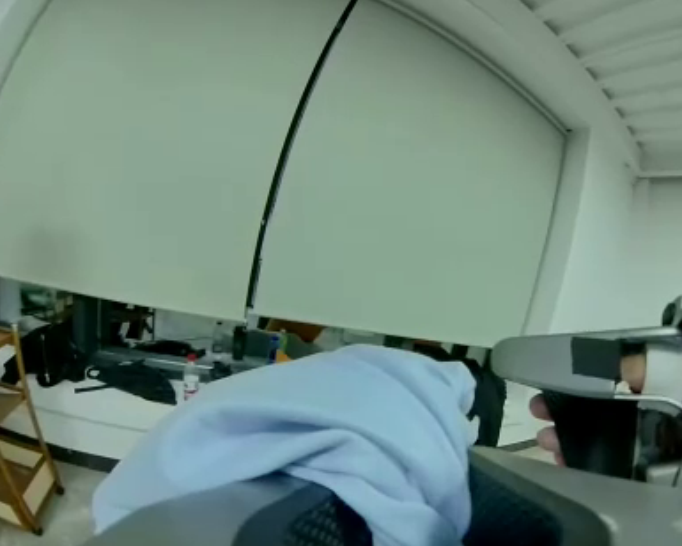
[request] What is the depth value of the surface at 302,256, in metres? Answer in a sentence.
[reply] In camera coordinates, the surface at 302,256 has a depth of 1.22 m.
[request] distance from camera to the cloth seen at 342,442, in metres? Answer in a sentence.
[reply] The cloth seen at 342,442 appears at a camera distance of 0.07 m.
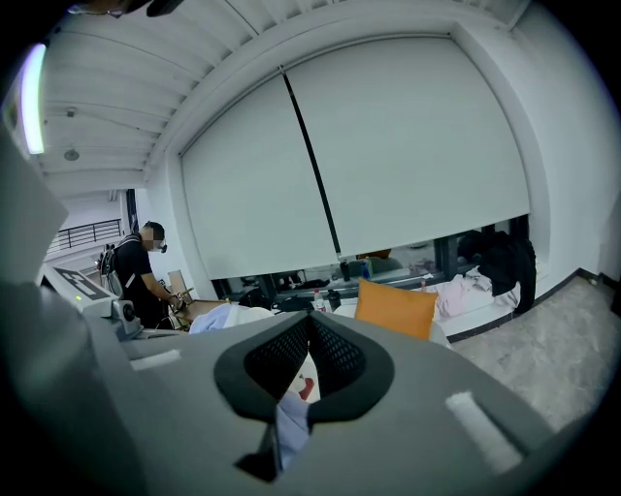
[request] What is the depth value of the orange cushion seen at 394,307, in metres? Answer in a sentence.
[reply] In camera coordinates, the orange cushion seen at 394,307 has a depth of 0.57 m.
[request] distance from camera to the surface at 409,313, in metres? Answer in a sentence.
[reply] The surface at 409,313 appears at a camera distance of 0.53 m.
